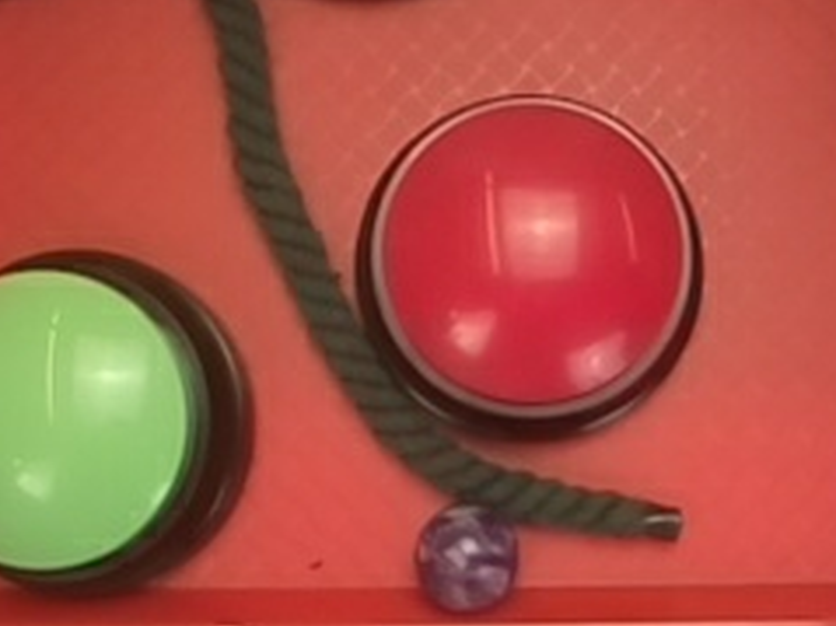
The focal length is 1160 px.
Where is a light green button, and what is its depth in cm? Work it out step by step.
Location: (50, 393)
Edges: (47, 271), (47, 571)
Apparent span = 571 − 271 = 300 px
Actual span ≈ 7.1 cm
Distance = focal length × actual span / apparent span = 1160 × 7.1 / 300 = 27.5 cm
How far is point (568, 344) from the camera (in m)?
0.278
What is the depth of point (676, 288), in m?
0.283
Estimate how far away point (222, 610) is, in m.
0.290
